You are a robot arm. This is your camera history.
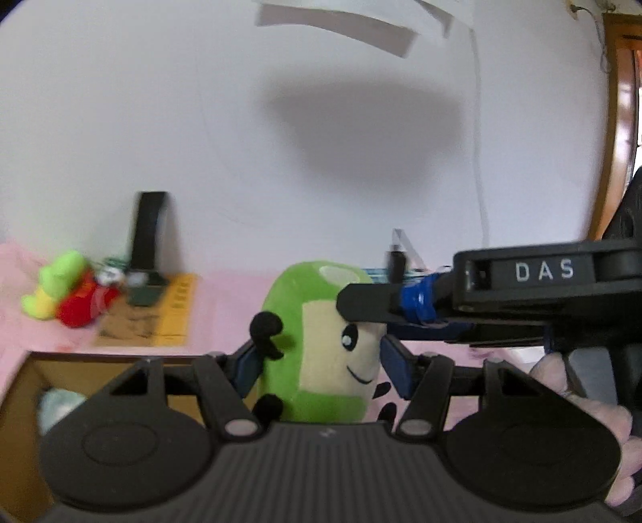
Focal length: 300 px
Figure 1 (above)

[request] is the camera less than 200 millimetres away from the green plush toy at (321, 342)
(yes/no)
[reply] yes
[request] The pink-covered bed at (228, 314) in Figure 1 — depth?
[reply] 505 millimetres
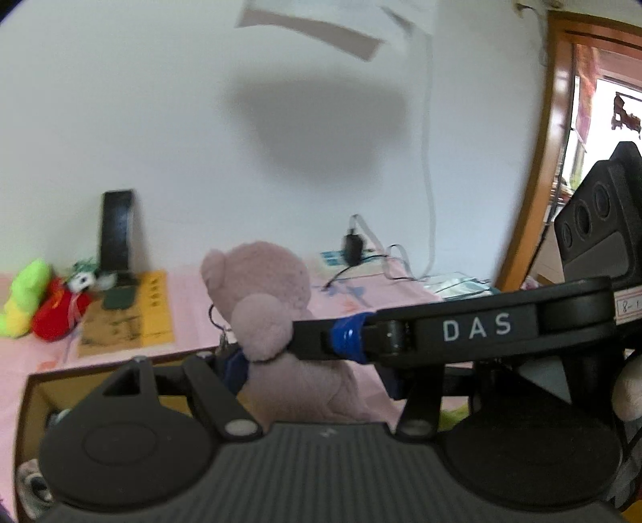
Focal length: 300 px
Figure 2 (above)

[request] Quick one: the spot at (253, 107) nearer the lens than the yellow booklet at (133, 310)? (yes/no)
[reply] no
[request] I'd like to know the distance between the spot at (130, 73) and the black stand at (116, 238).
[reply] 315 millimetres
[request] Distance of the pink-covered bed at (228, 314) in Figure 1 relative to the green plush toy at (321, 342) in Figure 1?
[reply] 420 millimetres
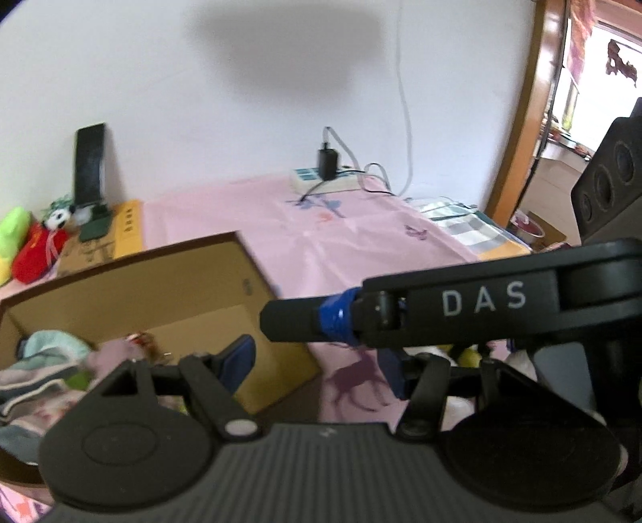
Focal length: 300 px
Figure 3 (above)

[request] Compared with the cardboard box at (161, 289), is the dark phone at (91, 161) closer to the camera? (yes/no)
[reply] no
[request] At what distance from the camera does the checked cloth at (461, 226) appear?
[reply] 828 millimetres
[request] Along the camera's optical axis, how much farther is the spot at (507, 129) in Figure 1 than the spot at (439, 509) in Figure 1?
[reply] 635 millimetres
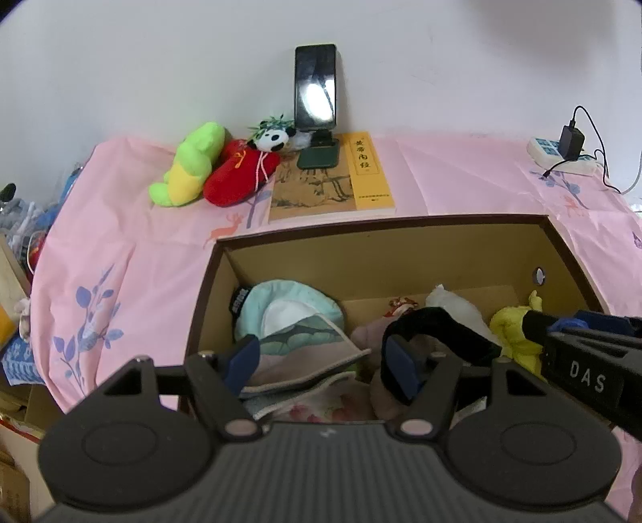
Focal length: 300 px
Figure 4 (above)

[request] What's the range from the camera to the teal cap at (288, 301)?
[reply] 276 millimetres
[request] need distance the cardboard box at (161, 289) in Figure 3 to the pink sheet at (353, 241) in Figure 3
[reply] 326 millimetres
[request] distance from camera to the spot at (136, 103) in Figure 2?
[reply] 411 millimetres
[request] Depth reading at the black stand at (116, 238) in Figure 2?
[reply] 456 millimetres
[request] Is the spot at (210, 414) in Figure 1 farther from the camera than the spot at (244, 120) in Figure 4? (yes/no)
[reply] no
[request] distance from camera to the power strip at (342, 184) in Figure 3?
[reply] 667 millimetres
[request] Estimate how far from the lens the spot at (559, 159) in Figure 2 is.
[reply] 1192 millimetres
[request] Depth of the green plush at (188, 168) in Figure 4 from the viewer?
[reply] 410 millimetres
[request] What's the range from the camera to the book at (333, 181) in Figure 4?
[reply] 445 millimetres
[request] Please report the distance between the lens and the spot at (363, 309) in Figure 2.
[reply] 588 millimetres
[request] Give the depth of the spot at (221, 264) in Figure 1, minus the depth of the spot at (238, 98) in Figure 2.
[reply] 116 millimetres
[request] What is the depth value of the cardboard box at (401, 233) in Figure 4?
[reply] 247 millimetres
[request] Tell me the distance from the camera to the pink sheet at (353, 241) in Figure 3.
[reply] 516 millimetres
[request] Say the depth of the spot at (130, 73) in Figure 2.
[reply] 374 millimetres
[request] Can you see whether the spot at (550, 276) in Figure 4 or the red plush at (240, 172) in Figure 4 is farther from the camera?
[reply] the red plush at (240, 172) in Figure 4
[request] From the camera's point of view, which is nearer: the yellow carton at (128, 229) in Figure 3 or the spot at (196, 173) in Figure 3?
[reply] the yellow carton at (128, 229) in Figure 3
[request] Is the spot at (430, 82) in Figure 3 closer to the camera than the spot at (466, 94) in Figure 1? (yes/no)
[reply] no
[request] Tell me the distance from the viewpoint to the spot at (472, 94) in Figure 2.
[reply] 789 millimetres
